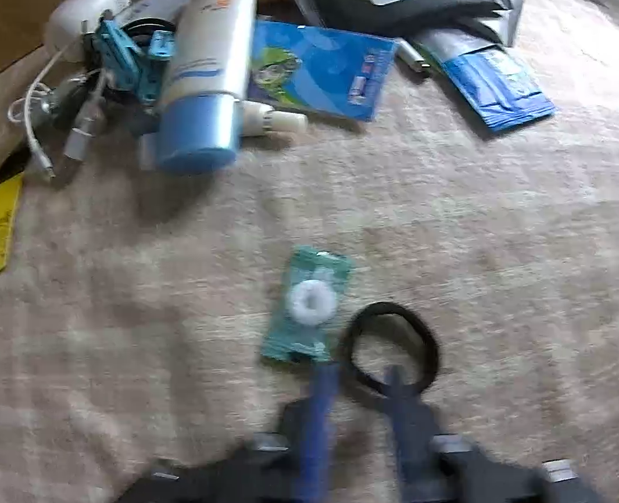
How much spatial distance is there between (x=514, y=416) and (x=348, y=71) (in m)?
0.213

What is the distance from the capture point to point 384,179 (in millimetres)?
188

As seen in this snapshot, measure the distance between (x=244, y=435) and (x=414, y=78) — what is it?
233mm

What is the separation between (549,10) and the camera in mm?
249

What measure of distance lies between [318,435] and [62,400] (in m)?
0.174

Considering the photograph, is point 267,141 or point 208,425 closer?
point 208,425

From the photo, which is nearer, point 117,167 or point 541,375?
point 541,375

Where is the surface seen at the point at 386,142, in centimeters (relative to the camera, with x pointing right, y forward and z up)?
(4.3, 19.5, 6.3)

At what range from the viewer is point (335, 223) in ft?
0.595

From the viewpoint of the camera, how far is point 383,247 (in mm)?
177

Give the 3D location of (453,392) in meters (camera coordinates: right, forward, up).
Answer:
(0.068, 0.153, -0.068)

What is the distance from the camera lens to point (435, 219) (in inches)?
7.13

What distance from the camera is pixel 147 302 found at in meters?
0.176

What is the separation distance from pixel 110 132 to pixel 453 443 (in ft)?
0.842

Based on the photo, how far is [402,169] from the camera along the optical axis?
0.189 meters

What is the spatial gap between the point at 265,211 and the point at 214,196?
0.104 feet

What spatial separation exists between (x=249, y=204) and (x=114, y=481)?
0.173 meters

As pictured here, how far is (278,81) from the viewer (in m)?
0.201

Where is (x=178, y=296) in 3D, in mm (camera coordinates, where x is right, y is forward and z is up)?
(-68, 176, -22)

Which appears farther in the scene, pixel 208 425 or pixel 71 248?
pixel 71 248

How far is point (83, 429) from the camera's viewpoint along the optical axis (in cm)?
15.5
